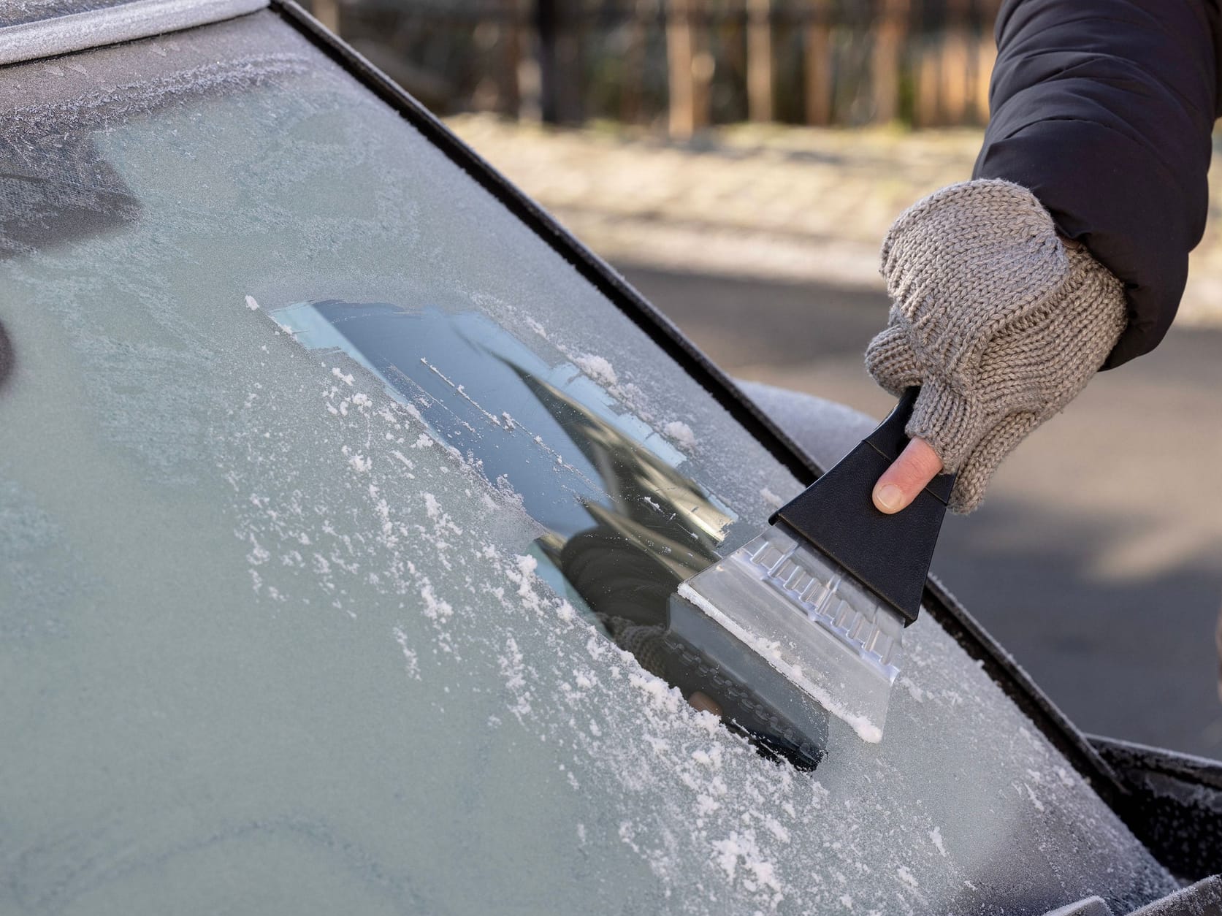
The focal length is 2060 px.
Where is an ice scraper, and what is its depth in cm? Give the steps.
Position in the image: (835, 581)
Endpoints: (792, 681), (916, 387)
Span in pixels = √((916 - 792)² + (681 - 387)²) = 319 px
Real span ≈ 14.7 cm
Distance from the camera = focal length · real span / span in pixels = 2060 · 14.7 / 319 = 94.9 cm
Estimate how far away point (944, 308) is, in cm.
103.8
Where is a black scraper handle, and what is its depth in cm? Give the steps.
Position in the image: (865, 524)
Endpoints: (862, 440), (908, 623)
Span in pixels = √((908 - 862)² + (623 - 440)²) = 189 px
Real span ≈ 8.9 cm
Distance from the camera = focal length · real span / span in pixels = 2060 · 8.9 / 189 = 97.0 cm
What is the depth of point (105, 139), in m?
0.94
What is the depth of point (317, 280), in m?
0.95
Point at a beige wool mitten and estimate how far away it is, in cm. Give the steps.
Position in the image: (987, 323)
Endpoints: (971, 510), (1001, 182)
Span in pixels = √((1001 - 971)² + (510 - 182)²) = 329 px
Real span ≈ 16.8 cm
Distance from the camera = focal length · real span / span in pixels = 2060 · 16.8 / 329 = 105.2 cm
